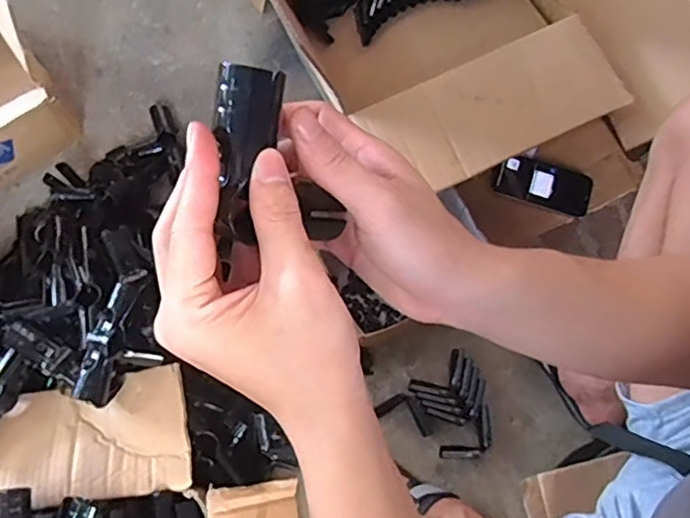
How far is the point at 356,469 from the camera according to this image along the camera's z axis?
0.264 m

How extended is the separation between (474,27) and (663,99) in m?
0.266

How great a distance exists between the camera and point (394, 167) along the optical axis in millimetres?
302

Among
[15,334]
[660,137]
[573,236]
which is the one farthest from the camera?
[573,236]

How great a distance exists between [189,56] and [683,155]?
0.808m

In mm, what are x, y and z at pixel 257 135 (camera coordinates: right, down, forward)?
(-40, -56, 268)

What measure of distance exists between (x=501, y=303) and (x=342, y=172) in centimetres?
11.1

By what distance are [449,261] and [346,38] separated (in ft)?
2.082

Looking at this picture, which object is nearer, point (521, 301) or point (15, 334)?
point (521, 301)

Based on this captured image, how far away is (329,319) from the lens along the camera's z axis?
0.847ft

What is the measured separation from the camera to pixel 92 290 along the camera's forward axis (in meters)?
0.691

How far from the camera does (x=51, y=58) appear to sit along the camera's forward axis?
3.272 ft

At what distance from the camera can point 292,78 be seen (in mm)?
956

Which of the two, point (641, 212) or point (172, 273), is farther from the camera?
point (641, 212)

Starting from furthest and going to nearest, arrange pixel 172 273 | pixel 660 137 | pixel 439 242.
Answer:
pixel 660 137 > pixel 439 242 > pixel 172 273

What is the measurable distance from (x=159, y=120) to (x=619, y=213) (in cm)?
71.1

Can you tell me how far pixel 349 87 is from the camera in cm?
84.2

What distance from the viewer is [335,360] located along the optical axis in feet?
0.852

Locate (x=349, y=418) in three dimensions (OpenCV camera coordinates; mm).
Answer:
(2, 71, 263)

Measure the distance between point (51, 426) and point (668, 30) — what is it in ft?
2.845

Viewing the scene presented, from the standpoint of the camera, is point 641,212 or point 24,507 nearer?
point 641,212

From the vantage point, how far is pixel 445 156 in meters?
0.697

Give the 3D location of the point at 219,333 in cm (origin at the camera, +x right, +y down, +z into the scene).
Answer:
(-5.4, 3.2, 25.4)
